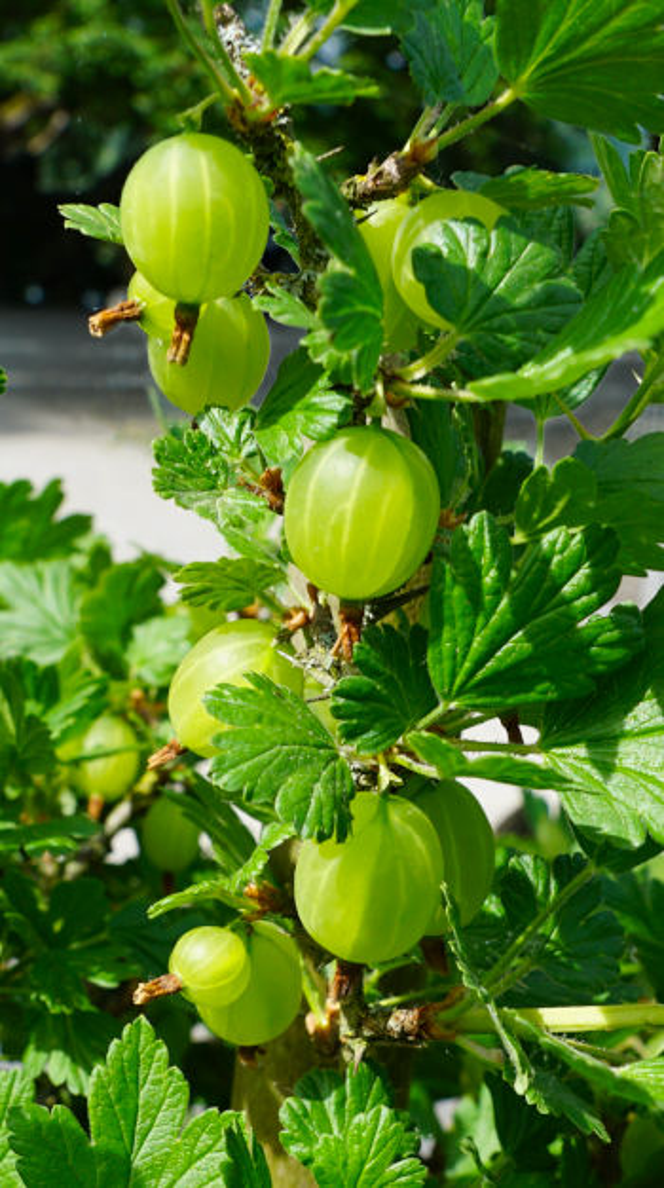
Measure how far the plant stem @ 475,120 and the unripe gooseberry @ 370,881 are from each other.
9 cm.
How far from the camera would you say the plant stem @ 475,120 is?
20 cm.
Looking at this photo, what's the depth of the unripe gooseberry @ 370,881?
21 cm.
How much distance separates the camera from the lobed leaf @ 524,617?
21 cm.
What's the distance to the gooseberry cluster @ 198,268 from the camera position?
20 cm.
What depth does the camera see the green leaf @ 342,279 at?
18 cm.
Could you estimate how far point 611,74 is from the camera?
20 cm.
